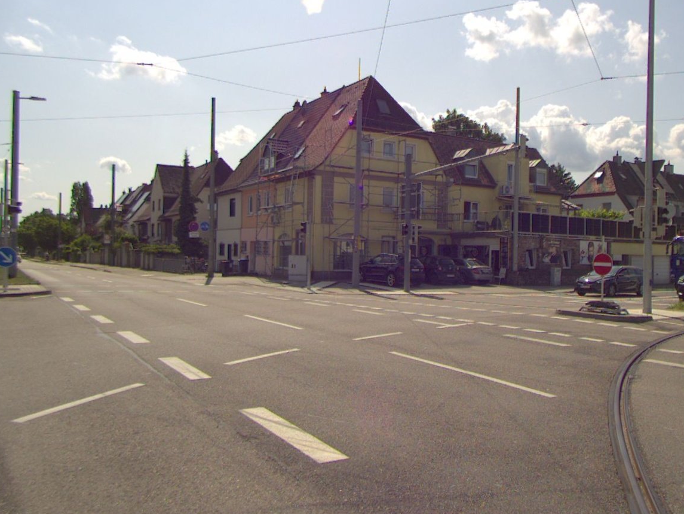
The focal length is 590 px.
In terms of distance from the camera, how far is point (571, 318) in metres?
13.5

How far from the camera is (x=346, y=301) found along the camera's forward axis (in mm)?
16543

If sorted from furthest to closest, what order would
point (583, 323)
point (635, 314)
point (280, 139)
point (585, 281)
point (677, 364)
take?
1. point (280, 139)
2. point (585, 281)
3. point (635, 314)
4. point (583, 323)
5. point (677, 364)

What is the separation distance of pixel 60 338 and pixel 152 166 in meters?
64.9

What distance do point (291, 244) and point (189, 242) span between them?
18.4m

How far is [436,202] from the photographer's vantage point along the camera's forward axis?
127ft

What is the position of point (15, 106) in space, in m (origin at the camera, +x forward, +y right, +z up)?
(29.27, -15.81, 7.02)

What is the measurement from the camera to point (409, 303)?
16158mm

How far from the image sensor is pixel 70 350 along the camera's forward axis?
7.65 m

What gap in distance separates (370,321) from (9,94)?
2552cm

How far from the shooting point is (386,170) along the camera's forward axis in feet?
120

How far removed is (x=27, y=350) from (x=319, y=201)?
2737 centimetres

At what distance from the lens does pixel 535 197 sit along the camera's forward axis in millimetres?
39404

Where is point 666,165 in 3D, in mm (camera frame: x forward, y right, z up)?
(63492, 35962, 9720)

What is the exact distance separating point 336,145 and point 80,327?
86.9ft

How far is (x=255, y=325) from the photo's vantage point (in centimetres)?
1073

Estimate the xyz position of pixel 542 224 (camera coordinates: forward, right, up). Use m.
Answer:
(36.34, 12.57, 1.99)

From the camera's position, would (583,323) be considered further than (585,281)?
No

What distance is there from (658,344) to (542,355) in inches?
112

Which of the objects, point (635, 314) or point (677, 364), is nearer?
point (677, 364)

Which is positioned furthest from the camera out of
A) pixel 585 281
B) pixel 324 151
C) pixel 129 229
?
pixel 129 229

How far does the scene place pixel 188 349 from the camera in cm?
786

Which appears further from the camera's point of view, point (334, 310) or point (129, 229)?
point (129, 229)
